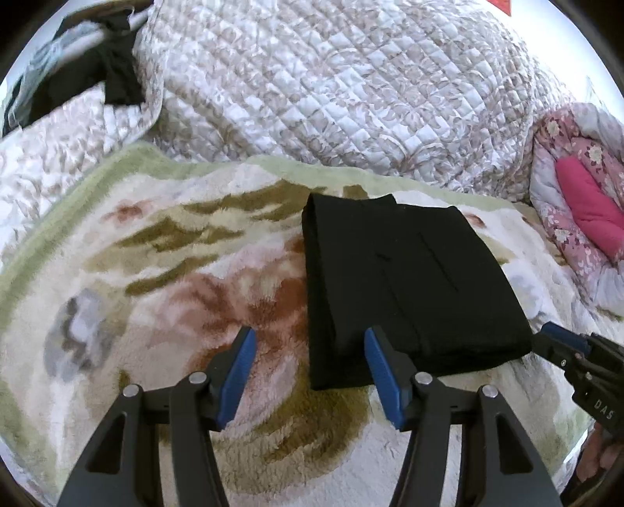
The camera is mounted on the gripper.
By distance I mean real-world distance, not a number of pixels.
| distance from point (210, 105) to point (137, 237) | 271 millimetres |
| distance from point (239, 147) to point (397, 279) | 342 millimetres |
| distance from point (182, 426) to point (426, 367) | 140 millimetres |
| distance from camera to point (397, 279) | 171 millimetres |
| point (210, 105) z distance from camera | 306 millimetres |
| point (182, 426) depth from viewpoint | 50 millimetres |
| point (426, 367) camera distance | 132 millimetres |
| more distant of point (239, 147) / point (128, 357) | point (239, 147) |
